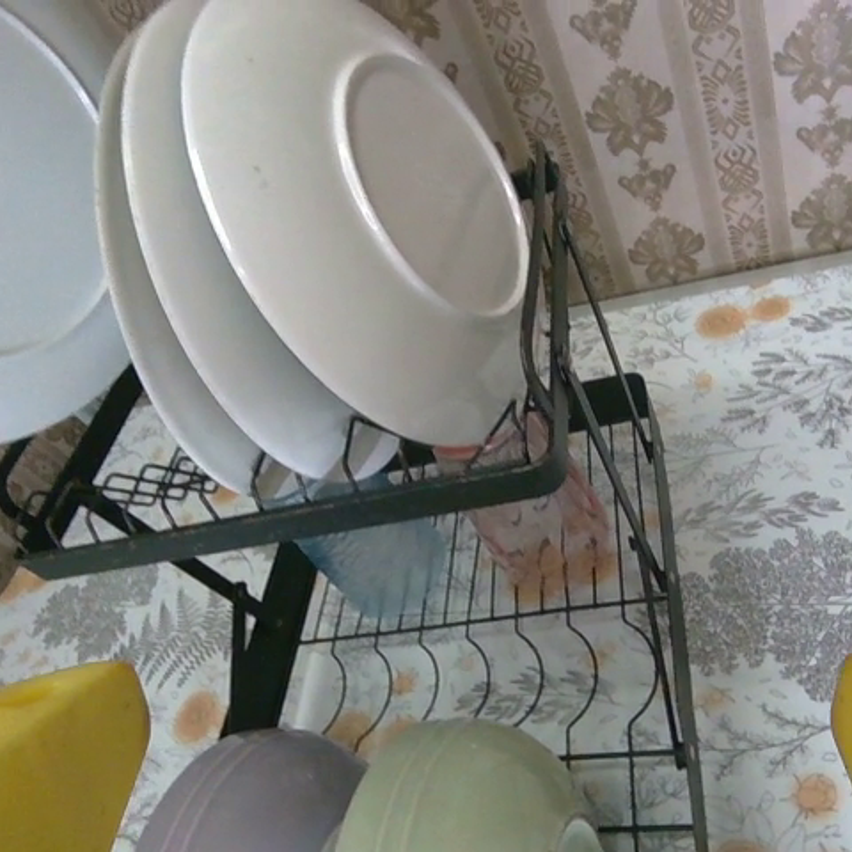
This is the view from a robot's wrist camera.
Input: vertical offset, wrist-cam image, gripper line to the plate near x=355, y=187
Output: 0.047 meters up
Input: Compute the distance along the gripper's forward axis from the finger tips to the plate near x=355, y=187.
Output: 0.169 meters
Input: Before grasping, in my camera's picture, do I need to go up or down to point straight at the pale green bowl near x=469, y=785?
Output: Down
